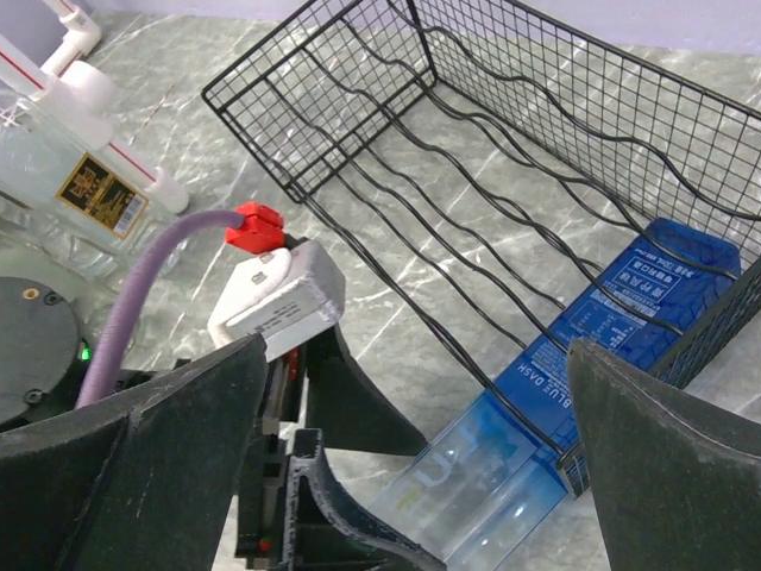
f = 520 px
1. Taking min over x of the image's centre point and the bottle near (55, 190), which would be picked, the object or the centre?
The object
2. If a hook dragged the bottle near (55, 190) horizontally until it lined up with the picture's centre, would it move right or left?
Right
